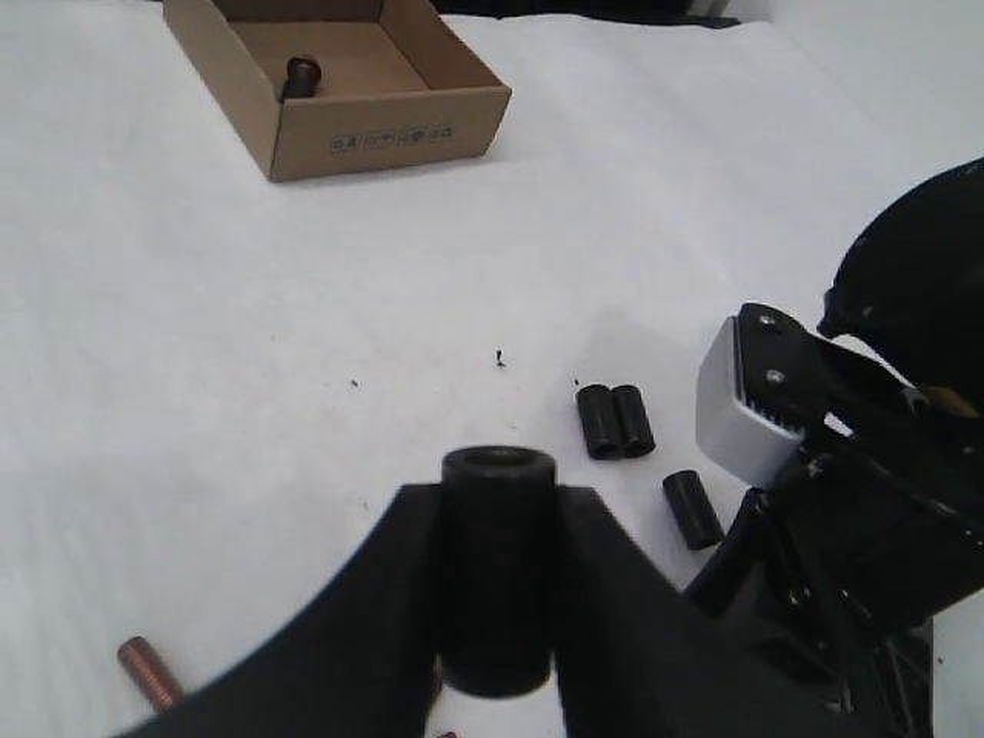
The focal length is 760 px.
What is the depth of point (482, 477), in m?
0.105
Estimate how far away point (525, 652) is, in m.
0.108
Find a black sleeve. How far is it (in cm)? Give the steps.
Location: (498, 578)
Edges: (494, 698), (499, 446)
Span in pixels = √((499 − 494)² + (698 − 446)²) = 252 px
Actual span ≈ 3.5 cm
Depth = focal length × actual span ÷ span in pixels = 760 × 3.5 ÷ 252 = 10.6 cm
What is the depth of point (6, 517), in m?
0.252
